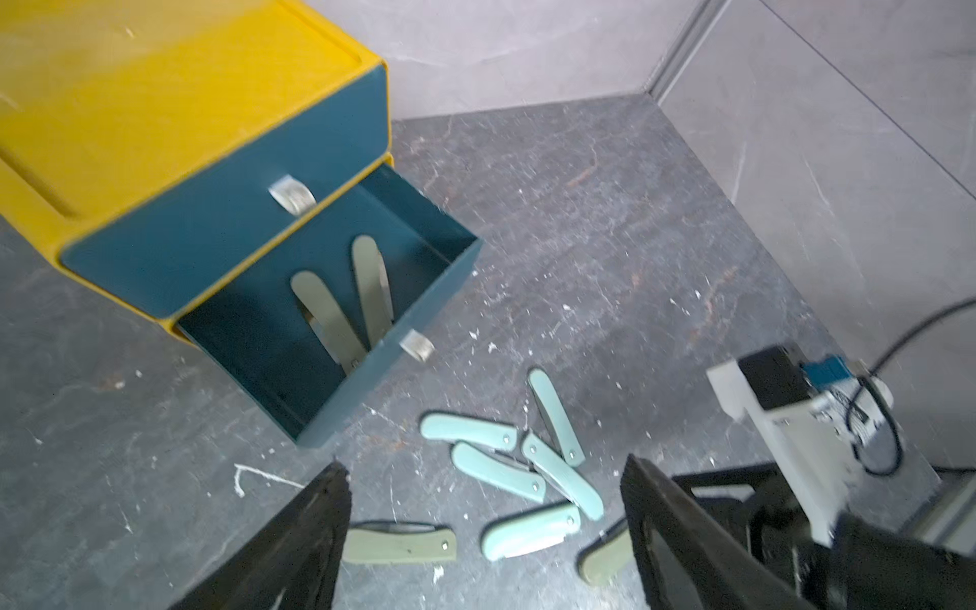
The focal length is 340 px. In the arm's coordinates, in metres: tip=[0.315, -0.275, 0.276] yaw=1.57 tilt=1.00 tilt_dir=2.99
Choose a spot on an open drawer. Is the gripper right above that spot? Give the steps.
Open drawer: pixel (422, 222)
Where the gripper would land: (427, 493)
Offset right in the image ~ -0.027 m
Offset up in the image ~ 0.204 m
Image right, in the arm's axes = (cos(yaw), sin(yaw)) = (cos(1.57), sin(1.57)) = (0.001, 1.000)
Image up, in the arm's axes = (-sin(yaw), cos(yaw)) = (-1.000, 0.001)
Move = offset right * image right + offset up * image up = -0.027 * (0.001, 1.000) + 0.204 * (-1.000, 0.001) = (-0.204, -0.027) m
New position = tip + move = (0.315, -0.275) + (-0.204, -0.027) = (0.111, -0.302) m
Distance to move = sqrt((-0.204)**2 + (-0.027)**2) = 0.206 m
Lined up (within 0.02 m)? 0.206 >= 0.02, so no
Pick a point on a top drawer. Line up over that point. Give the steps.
Top drawer: pixel (238, 227)
Where the gripper would land: (427, 493)
Offset right in the image ~ -0.128 m
Offset up in the image ~ 0.123 m
Image right, in the arm's axes = (cos(yaw), sin(yaw)) = (cos(1.57), sin(1.57)) = (0.001, 1.000)
Image up, in the arm's axes = (-sin(yaw), cos(yaw)) = (-1.000, 0.001)
Move = offset right * image right + offset up * image up = -0.128 * (0.001, 1.000) + 0.123 * (-1.000, 0.001) = (-0.123, -0.128) m
New position = tip + move = (0.315, -0.275) + (-0.123, -0.128) = (0.192, -0.403) m
Distance to move = sqrt((-0.123)**2 + (-0.128)**2) = 0.178 m
Lined up before the move (within 0.02 m)? 0.178 >= 0.02, so no
